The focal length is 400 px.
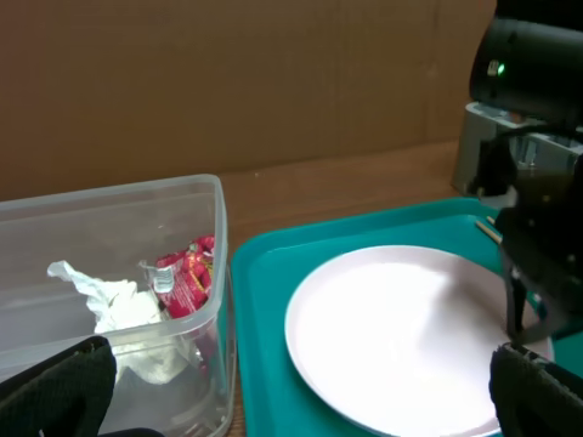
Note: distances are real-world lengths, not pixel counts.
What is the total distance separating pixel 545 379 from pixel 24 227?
37.9 centimetres

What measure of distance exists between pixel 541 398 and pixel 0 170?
0.691 metres

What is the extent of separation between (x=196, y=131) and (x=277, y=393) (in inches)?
16.47

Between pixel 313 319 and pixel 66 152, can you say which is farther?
pixel 66 152

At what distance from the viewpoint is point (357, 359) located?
10.98 inches

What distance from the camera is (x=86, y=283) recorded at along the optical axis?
302mm

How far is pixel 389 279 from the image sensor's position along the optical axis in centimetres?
34.2

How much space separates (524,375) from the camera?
3.18 inches

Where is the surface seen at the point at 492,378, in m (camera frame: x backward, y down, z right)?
(-0.094, 0.039, 0.049)

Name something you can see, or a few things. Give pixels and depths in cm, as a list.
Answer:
- plate (401, 340): 29.0 cm
- wrappers (158, 291): 30.3 cm

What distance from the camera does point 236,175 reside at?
59.8cm

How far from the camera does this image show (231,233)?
458 millimetres

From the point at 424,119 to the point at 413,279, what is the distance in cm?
36.9

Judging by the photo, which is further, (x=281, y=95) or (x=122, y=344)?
(x=281, y=95)

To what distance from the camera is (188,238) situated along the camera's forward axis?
0.362 meters

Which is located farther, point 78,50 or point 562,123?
point 78,50

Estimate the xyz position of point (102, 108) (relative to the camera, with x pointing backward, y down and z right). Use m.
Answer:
(-0.549, -0.151, -0.259)

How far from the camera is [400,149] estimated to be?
2.060 ft
